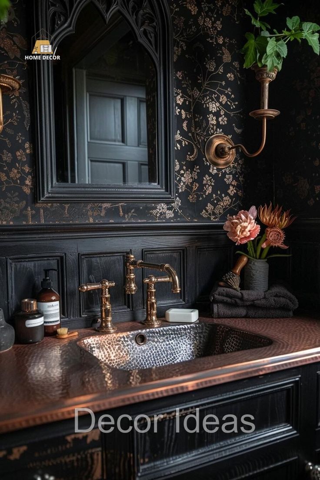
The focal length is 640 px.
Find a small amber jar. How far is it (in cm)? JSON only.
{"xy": [28, 323], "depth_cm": 169.0}
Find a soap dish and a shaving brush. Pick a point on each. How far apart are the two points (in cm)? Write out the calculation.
Soap dish: pixel (181, 315), depth: about 188.6 cm
Shaving brush: pixel (234, 275), depth: about 197.9 cm
Gap in the image plane: about 20.2 cm
Depth gap = 197.9 - 188.6 = 9.3 cm
Distance = sqrt(gap in the image plane^2 + depth gap^2) = sqrt(20.2^2 + 9.3^2) = 22.2 cm
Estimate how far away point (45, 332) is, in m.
1.76
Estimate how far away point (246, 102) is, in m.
2.11
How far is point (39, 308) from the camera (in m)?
1.76
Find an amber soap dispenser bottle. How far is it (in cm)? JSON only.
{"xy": [49, 304], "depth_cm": 175.9}
